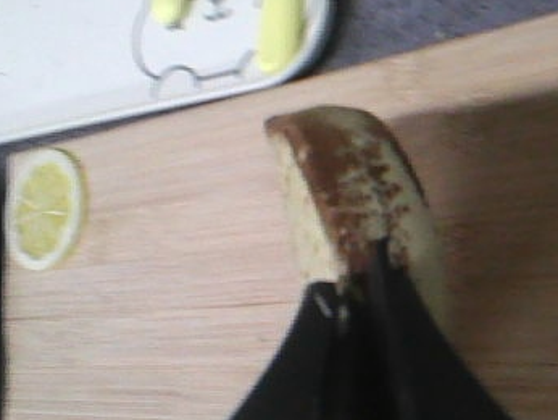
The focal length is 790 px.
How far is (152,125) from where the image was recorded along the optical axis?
36.7 centimetres

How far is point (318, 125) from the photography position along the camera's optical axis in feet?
0.44

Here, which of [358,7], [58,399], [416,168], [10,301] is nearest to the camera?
[416,168]

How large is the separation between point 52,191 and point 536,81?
0.809ft

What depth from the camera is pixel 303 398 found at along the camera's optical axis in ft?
0.28

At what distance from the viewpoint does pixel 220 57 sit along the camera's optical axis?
0.36 meters

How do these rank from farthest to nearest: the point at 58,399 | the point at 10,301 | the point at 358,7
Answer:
the point at 10,301 > the point at 58,399 > the point at 358,7

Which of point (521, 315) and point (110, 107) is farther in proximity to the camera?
point (110, 107)

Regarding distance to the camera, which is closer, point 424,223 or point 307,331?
point 307,331

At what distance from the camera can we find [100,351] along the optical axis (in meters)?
0.37

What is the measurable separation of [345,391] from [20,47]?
0.43 m

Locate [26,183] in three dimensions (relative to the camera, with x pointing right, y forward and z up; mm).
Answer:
(-126, 414, 14)

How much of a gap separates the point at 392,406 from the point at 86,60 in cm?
37.4

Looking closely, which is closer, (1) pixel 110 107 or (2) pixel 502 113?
(2) pixel 502 113

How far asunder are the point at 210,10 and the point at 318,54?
7.8 centimetres

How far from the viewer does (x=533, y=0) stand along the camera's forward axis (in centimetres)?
27.1

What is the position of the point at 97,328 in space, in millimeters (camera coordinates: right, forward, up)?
(-80, 373, -52)

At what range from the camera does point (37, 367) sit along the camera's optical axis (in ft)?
1.30

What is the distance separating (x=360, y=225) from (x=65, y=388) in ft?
0.97

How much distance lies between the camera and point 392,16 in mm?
309

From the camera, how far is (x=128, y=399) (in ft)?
1.17

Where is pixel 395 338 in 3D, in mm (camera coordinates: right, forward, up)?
(14, 94, -15)

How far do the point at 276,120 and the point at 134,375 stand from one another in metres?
0.24
